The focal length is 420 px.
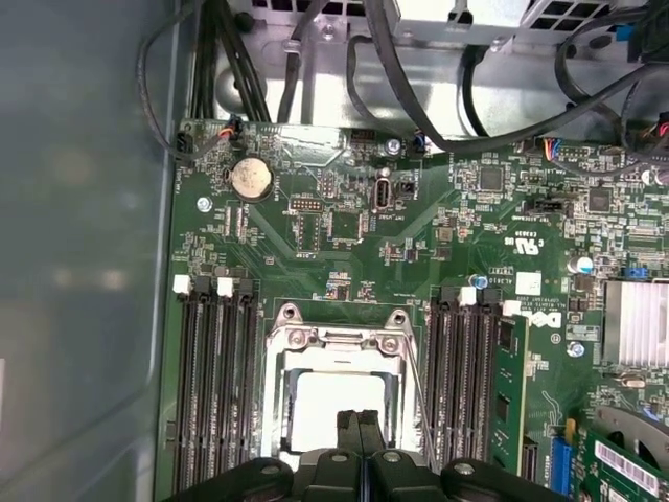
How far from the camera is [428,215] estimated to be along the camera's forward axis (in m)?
0.22

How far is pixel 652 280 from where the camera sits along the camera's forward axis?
0.698 ft

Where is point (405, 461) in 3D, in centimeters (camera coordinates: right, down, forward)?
(1.9, 5.4, 10.9)

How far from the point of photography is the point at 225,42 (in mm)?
223

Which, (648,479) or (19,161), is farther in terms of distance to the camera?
(648,479)

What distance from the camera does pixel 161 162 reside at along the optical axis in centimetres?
20.3

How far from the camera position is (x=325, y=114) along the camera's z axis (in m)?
0.23

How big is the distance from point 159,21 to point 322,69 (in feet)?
0.28

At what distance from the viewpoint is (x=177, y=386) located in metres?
0.21

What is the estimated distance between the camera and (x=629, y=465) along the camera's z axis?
0.543 feet

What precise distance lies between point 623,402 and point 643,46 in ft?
0.56

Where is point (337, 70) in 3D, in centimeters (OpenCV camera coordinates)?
(0.2, -10.4, 23.0)

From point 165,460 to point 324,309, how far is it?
111mm

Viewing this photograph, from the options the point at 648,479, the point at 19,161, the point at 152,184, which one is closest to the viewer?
the point at 19,161

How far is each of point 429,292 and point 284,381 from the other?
8.6cm

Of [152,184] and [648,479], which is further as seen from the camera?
[152,184]

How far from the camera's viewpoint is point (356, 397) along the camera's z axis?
0.20 m
